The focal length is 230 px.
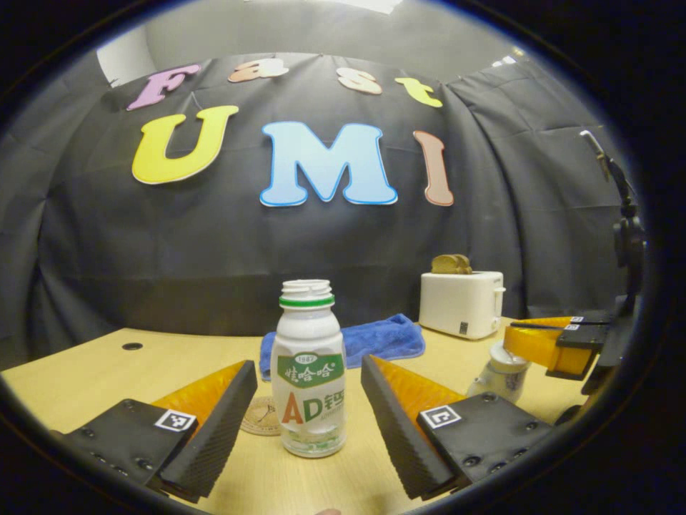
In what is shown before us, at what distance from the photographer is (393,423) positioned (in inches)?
2.95

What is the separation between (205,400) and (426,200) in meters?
0.764

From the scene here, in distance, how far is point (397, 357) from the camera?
43.3cm

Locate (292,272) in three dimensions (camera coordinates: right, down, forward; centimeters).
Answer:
(-12.7, 4.4, 56.4)

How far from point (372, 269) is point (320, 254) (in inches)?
6.00

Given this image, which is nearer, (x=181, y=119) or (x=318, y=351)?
(x=318, y=351)

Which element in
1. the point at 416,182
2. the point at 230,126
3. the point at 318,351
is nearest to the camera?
the point at 318,351

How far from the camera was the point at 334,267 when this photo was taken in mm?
595

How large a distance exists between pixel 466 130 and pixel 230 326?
4.346ft

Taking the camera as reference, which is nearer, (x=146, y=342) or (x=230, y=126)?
(x=146, y=342)

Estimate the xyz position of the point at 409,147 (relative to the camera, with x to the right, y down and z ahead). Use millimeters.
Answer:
(249, -428, 691)

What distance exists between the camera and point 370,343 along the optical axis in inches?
17.88

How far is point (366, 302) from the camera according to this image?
2.031 ft

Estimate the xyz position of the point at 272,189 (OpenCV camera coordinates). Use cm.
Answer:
(-17.7, -20.1, 54.7)

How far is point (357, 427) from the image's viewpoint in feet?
0.709

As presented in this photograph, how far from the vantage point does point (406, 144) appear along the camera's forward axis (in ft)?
2.262

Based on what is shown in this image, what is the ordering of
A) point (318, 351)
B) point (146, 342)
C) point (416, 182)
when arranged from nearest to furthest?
1. point (318, 351)
2. point (146, 342)
3. point (416, 182)

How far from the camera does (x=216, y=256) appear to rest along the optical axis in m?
0.514

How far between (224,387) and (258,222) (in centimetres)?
51.1

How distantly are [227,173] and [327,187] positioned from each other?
280 mm

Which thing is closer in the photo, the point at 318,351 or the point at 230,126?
the point at 318,351

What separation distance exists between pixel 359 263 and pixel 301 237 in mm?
175

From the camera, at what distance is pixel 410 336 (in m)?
0.479
